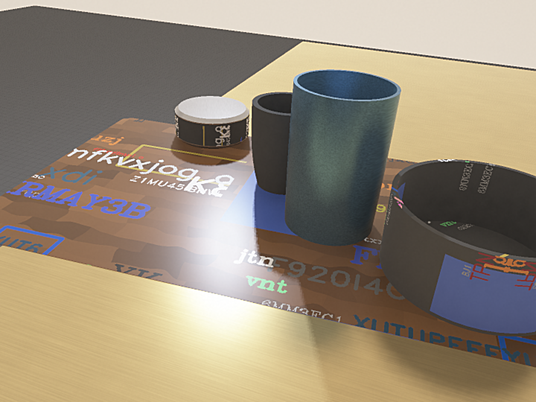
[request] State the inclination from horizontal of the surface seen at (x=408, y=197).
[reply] 89 degrees
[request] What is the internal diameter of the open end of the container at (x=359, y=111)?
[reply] 0.07 m
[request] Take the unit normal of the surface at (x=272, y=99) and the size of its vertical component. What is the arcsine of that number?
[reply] 0 degrees
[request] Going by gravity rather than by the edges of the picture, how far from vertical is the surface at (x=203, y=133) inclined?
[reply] 0 degrees
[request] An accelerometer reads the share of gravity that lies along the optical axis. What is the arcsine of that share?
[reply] 30 degrees
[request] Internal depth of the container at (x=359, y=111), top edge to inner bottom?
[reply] 0.12 m
